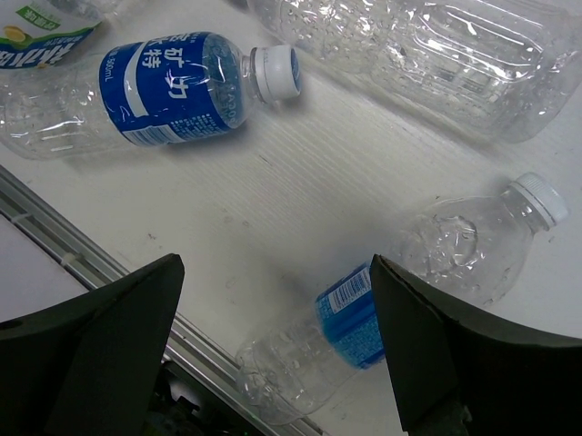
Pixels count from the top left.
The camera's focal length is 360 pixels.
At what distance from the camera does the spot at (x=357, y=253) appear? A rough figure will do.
10 inches
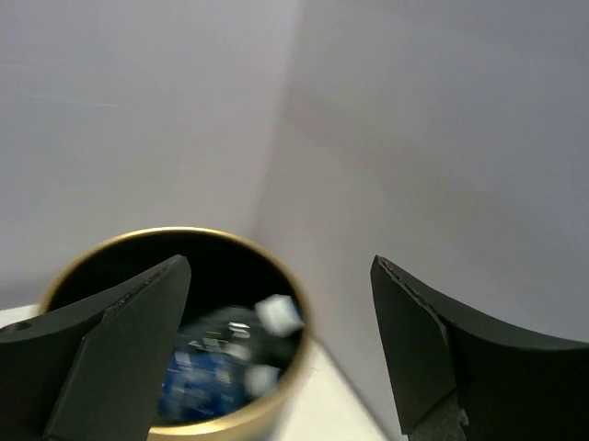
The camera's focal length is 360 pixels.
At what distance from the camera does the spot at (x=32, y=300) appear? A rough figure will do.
23 inches
